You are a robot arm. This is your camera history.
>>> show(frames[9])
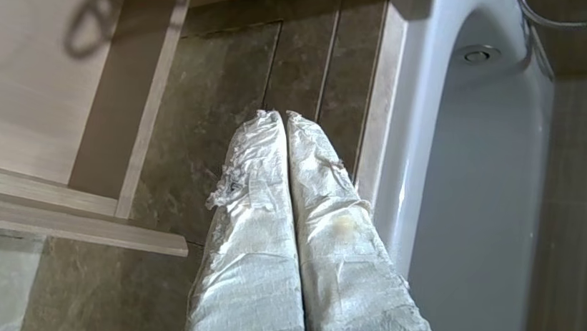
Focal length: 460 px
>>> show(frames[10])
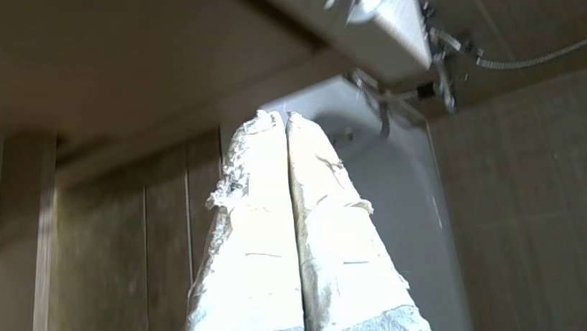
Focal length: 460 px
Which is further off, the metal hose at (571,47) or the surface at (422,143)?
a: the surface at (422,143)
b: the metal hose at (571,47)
a: the surface at (422,143)

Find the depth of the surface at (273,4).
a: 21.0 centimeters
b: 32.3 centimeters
b: 32.3 centimeters

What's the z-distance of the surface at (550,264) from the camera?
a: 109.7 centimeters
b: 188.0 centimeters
a: 109.7 centimeters

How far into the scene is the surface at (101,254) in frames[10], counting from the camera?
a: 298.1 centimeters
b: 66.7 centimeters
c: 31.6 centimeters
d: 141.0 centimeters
b: 66.7 centimeters

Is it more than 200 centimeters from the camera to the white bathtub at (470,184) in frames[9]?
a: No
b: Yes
a: No

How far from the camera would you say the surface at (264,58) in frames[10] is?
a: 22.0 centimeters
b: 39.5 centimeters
b: 39.5 centimeters

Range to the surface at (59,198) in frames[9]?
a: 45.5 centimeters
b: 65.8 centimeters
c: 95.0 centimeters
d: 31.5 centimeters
a: 45.5 centimeters

